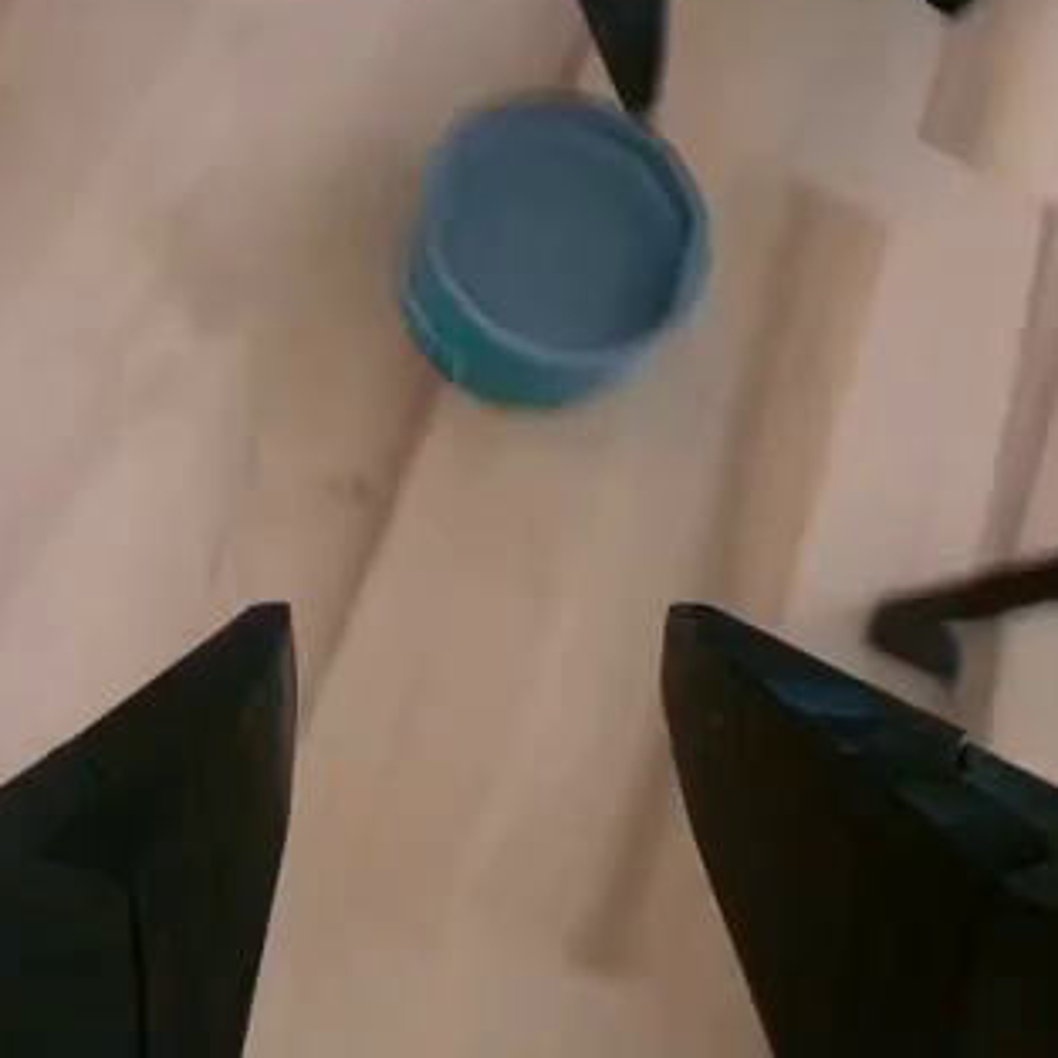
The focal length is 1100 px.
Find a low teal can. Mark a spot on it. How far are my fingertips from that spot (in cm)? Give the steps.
Where the fingertips would meet: at (497, 644), depth ~ 10.9 cm
Low teal can: at (559, 234), depth ~ 24.5 cm
Forward = object depth - fingertip depth = 24.5 - 10.9 = 13.6 cm
Right of the fingertips ~ 2.7 cm
Down from the fingertips ~ -6.8 cm
Straight-line distance = sqrt(forward**2 + right**2 + down**2) = sqrt(13.6**2 + 2.7**2 + (-6.8)**2) = 15.4 cm
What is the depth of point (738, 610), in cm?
25.9
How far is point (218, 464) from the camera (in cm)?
24.8
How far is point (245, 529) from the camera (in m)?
0.245
